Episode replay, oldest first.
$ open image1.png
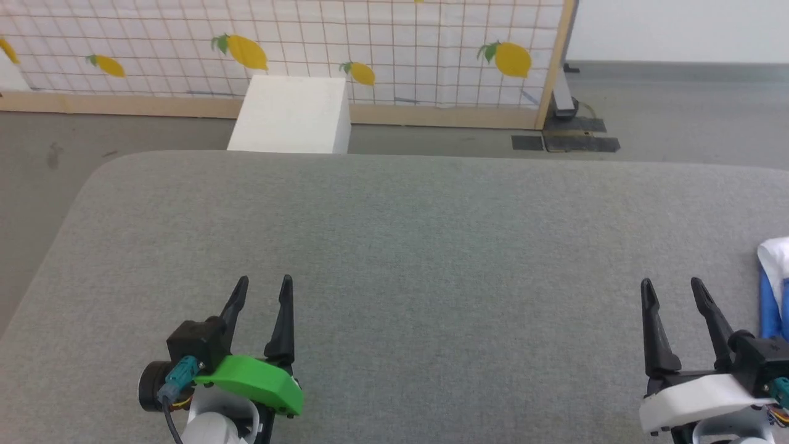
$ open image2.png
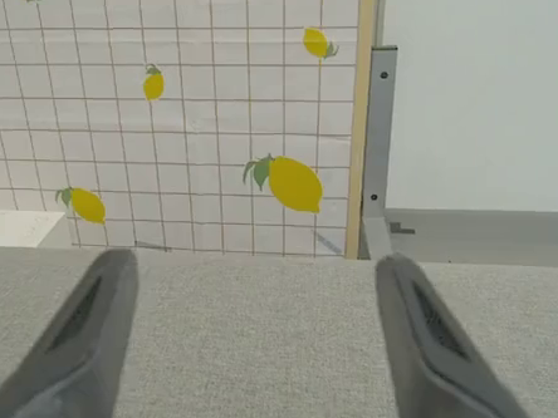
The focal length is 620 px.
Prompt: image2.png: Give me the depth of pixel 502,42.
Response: Around 99.7 cm.

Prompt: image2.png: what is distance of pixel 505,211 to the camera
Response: Maybe 112.9 cm.

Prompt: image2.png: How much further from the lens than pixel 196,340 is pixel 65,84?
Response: It's 56.3 cm deeper.

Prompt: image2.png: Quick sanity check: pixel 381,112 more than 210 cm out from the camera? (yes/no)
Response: no

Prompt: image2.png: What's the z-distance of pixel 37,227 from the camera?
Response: Somewhere near 96.1 cm.

